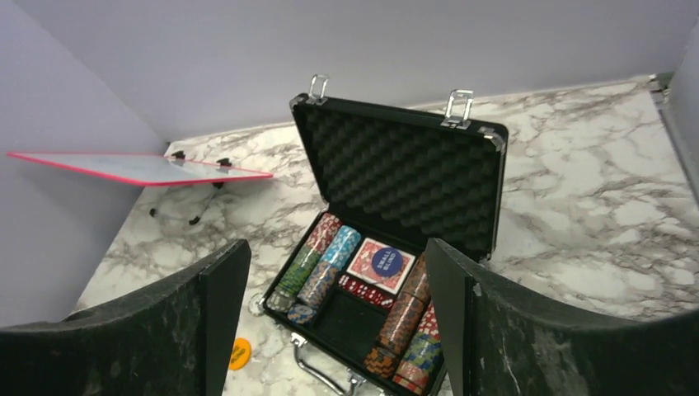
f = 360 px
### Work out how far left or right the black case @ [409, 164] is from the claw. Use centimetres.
8.1 to the right

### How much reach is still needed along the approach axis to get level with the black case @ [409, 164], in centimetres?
25.3

